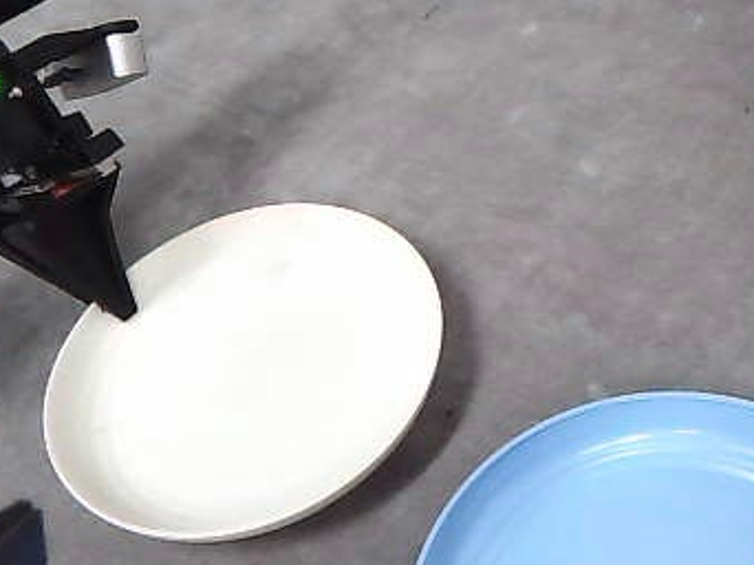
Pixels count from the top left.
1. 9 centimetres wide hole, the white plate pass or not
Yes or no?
No
